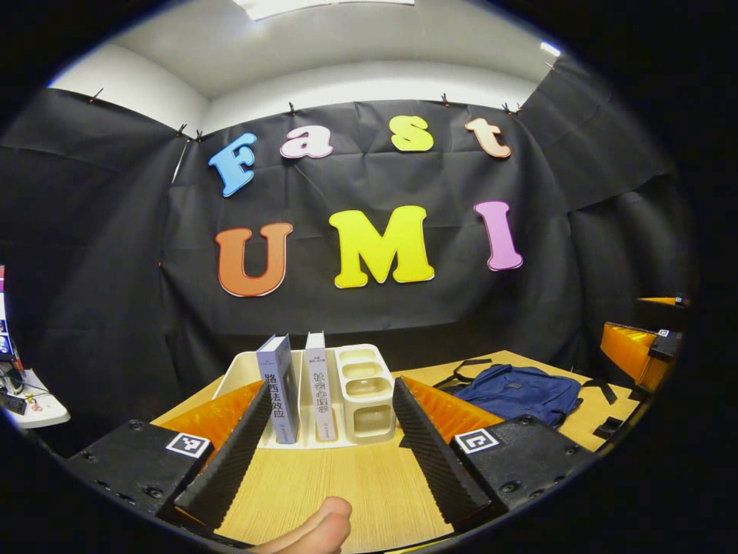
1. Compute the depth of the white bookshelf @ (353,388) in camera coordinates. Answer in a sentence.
From the lens, the white bookshelf @ (353,388) is about 40 centimeters away.
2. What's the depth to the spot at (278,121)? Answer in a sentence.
The spot at (278,121) appears at a camera distance of 89 centimeters.
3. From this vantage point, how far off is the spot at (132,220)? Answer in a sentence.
From where the picture was taken, the spot at (132,220) is about 57 centimeters away.
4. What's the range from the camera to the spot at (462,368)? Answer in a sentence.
Along the camera's viewing axis, the spot at (462,368) is 72 centimeters out.
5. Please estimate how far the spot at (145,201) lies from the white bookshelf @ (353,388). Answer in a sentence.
The spot at (145,201) and the white bookshelf @ (353,388) are 107 centimeters apart.
